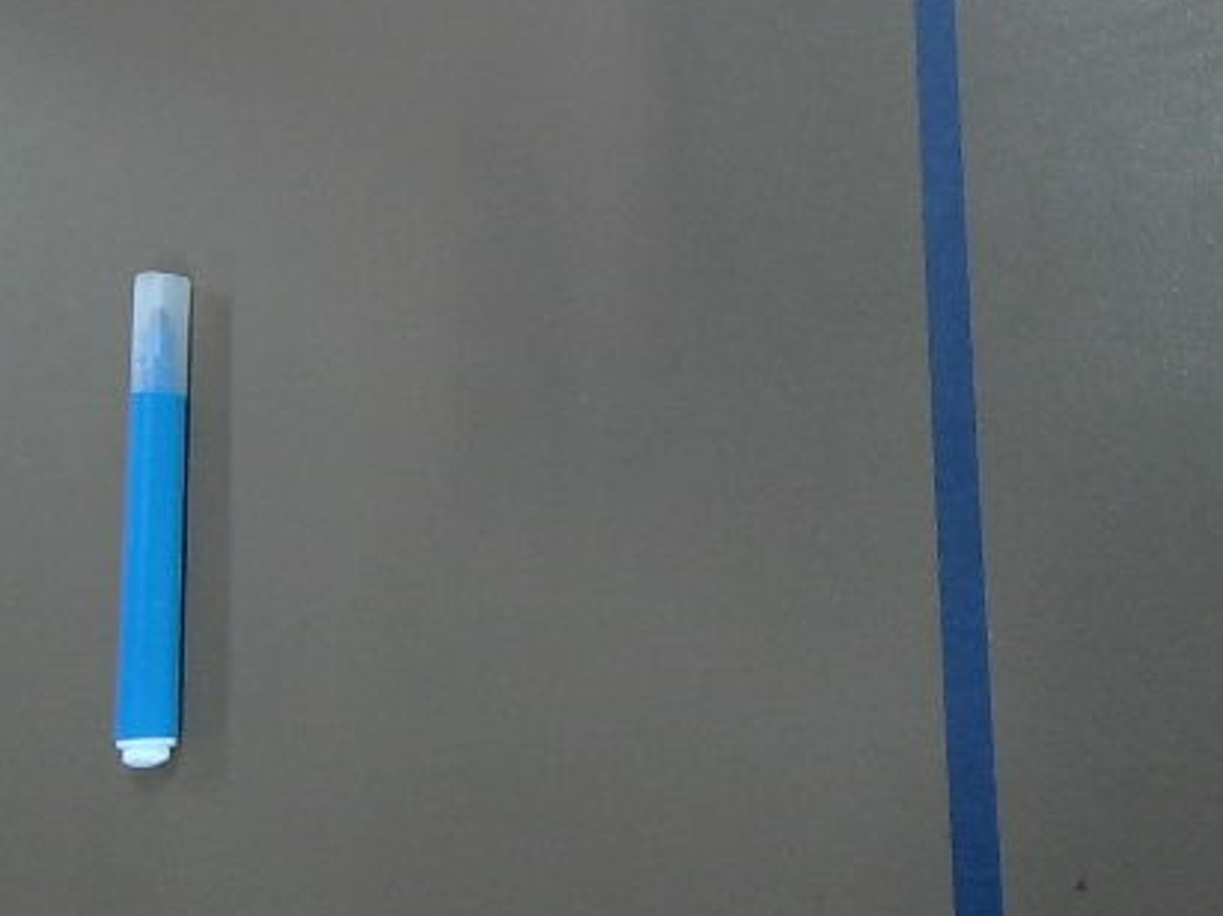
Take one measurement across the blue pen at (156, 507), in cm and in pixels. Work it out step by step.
Physical size ≈ 13.4 cm
Edges: (145, 766), (167, 276)
Apparent size = √((167 − 145)² + (766 − 276)²) = 490 px
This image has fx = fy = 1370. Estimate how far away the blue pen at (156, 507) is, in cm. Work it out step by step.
Distance = focal length × physical size / apparent size = 1370 × 13.4 / 490 = 37.5 cm
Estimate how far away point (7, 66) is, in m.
0.45
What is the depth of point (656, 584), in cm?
33.1
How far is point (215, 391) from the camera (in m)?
0.39
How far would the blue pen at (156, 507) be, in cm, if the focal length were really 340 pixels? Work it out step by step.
Distance = focal length × physical size / apparent size = 340 × 13.4 / 490 = 9.3 cm
